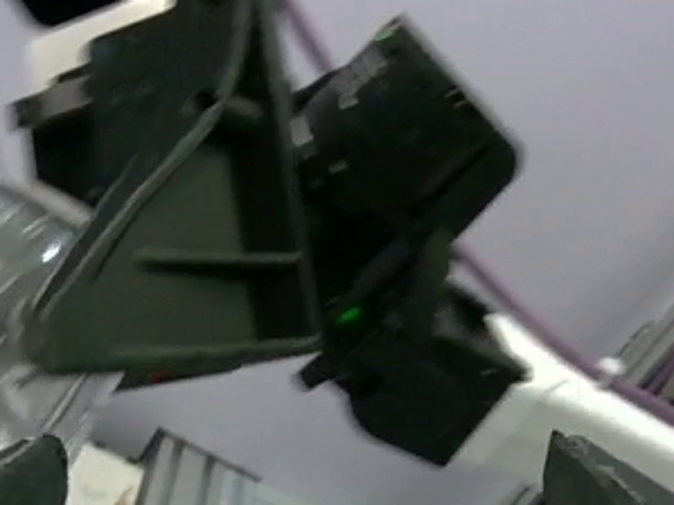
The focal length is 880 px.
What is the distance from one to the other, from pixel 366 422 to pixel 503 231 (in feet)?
1.16

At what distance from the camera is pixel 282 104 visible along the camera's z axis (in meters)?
0.23

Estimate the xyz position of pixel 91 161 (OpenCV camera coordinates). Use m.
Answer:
(-0.074, -0.027, 0.270)

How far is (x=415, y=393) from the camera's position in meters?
0.33

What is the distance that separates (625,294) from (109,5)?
508 millimetres

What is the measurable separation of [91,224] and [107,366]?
3.0cm

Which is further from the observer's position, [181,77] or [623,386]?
[623,386]

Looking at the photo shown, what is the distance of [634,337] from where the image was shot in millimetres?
686

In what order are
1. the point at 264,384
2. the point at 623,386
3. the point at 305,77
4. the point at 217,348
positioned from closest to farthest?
the point at 217,348 < the point at 623,386 < the point at 305,77 < the point at 264,384

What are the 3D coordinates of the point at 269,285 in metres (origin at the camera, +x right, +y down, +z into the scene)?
(-0.016, 0.008, 0.216)

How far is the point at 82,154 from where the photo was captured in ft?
0.89

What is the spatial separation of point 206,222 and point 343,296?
0.12 m

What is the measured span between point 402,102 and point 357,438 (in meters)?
0.49

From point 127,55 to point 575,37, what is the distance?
0.43 metres

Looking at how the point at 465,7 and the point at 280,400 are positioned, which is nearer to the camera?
the point at 465,7

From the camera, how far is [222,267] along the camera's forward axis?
0.21 m

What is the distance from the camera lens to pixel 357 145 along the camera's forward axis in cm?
30.0

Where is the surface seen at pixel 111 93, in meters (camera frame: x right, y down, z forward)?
(-0.061, -0.042, 0.244)

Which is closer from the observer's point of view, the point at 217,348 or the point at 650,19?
the point at 217,348

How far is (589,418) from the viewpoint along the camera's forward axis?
1.192 feet

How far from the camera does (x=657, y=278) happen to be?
0.67 meters

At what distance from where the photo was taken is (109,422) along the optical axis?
2.409ft

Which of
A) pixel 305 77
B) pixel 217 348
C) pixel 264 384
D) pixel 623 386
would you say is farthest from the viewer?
pixel 264 384
